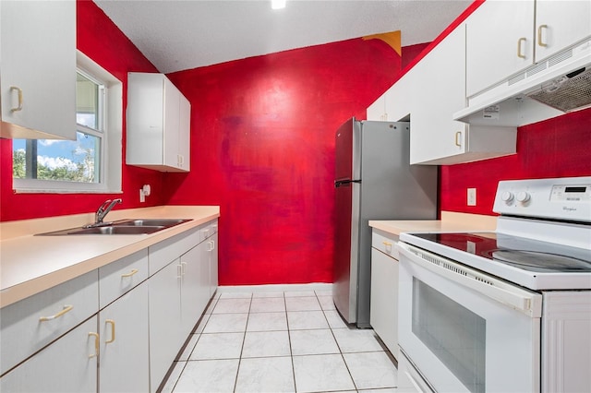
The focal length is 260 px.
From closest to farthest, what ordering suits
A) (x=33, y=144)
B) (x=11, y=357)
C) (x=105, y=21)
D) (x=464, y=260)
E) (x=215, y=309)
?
(x=11, y=357), (x=464, y=260), (x=33, y=144), (x=105, y=21), (x=215, y=309)

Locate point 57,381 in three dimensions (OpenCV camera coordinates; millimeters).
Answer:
(-677, 527, 731)

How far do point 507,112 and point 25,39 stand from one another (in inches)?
82.2

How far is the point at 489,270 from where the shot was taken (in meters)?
0.75

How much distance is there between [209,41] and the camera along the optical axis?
2.46 m

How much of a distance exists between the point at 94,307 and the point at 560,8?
2027mm

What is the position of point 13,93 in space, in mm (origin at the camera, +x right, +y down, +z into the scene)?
(-968, -353, 880)

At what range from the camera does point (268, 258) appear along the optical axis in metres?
2.96

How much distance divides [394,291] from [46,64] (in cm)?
208

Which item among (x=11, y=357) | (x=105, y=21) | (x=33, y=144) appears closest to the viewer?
(x=11, y=357)

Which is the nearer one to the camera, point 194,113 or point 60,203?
point 60,203

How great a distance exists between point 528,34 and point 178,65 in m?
2.90

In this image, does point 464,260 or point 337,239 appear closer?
point 464,260

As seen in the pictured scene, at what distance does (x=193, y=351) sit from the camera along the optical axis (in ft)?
5.99

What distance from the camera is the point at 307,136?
9.75 feet

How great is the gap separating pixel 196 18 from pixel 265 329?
265 centimetres

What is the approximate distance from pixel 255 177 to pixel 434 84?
1932 mm

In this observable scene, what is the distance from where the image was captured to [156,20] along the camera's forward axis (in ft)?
6.81

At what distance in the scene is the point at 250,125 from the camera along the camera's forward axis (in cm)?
294

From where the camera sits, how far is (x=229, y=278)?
2.92 metres

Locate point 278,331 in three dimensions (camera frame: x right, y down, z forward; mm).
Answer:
(-141, 1113, 2111)

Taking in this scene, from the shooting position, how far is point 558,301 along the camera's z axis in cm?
61

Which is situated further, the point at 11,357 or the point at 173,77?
the point at 173,77
